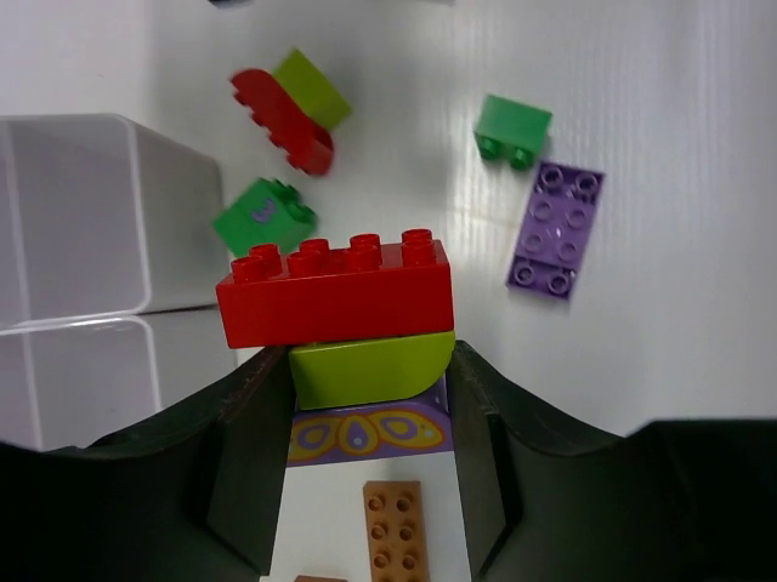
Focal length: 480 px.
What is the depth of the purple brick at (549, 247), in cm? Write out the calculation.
True size: about 6.1 cm
Opposite edges: (538, 291), (572, 168)
Size in pixels = sqrt((572 - 538)^2 + (291 - 168)^2) = 128 px
Depth = focal length * true size / size in pixels = 480 * 6.1 / 128 = 22.9 cm
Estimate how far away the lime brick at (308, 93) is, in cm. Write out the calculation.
True size: about 2.0 cm
Opposite edges: (297, 103), (326, 77)
Size in pixels = sqrt((326 - 297)^2 + (103 - 77)^2) = 39 px
Depth = focal length * true size / size in pixels = 480 * 2.0 / 39 = 24.6 cm
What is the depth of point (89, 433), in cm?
23.7
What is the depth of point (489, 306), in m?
0.25
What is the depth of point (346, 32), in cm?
26.7
